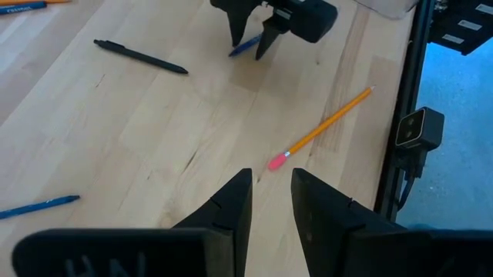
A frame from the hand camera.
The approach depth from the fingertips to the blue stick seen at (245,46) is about thirty-one centimetres.
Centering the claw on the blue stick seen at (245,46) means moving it two centimetres to the left and six centimetres up.
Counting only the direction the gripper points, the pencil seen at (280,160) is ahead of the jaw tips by nineteen centimetres.
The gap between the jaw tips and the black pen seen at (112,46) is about thirty-six centimetres.
